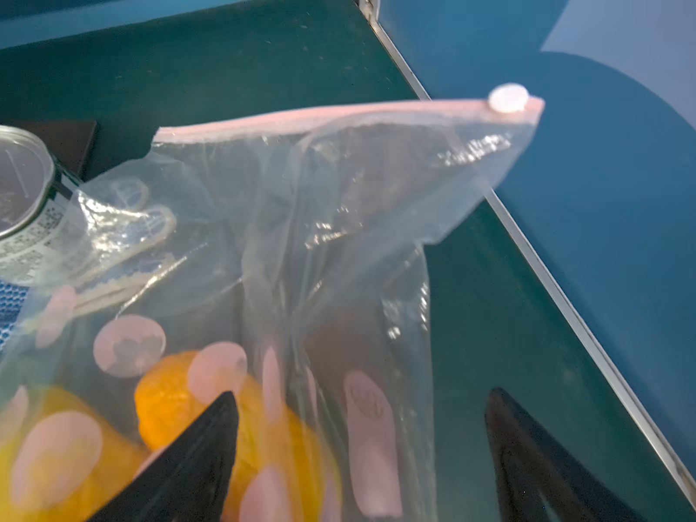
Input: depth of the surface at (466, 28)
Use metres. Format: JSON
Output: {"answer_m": 0.240}
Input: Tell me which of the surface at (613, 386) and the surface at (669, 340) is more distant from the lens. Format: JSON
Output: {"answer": "surface at (613, 386)"}
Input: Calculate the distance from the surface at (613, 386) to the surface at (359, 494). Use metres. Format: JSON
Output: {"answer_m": 0.198}
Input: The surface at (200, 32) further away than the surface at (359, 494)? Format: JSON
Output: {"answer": true}
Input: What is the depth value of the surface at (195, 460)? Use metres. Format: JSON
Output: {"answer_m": 0.078}
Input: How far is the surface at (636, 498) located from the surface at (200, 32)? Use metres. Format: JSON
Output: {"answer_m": 0.529}
